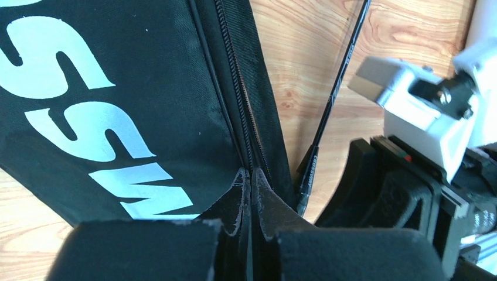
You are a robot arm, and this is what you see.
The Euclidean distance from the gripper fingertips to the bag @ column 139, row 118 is 4 in.
